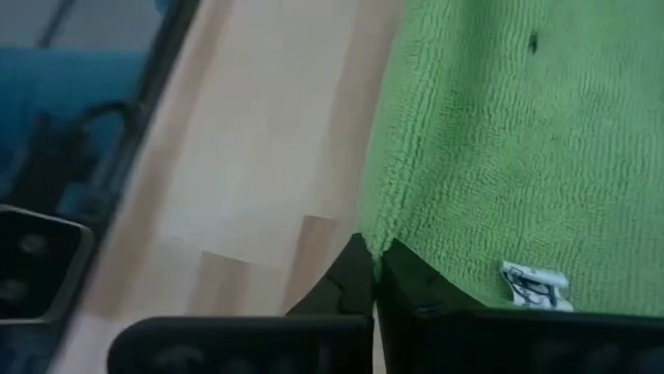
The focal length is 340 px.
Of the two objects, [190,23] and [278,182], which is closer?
[278,182]

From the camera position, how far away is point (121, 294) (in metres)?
0.162

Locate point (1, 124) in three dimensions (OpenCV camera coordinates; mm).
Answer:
(-192, -37, 193)

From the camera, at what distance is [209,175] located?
17.6cm

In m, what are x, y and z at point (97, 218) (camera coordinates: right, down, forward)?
(-0.116, 0.015, 0.164)

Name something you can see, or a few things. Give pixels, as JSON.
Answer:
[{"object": "small white label", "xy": [534, 286]}]

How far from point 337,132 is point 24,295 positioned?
15.2 cm

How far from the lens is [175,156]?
0.182m

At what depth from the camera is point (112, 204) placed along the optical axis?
0.557 ft

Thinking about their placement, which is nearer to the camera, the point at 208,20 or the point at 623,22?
the point at 623,22

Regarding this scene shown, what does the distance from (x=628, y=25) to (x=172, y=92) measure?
0.239m

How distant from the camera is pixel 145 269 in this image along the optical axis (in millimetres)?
164

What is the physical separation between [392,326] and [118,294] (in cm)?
14.8

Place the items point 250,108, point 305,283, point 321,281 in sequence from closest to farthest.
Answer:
point 321,281 → point 305,283 → point 250,108

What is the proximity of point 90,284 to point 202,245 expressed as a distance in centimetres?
5.5

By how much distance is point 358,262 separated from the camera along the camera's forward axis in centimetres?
8.2

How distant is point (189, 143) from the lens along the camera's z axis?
18.4 cm

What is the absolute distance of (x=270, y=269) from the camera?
156mm
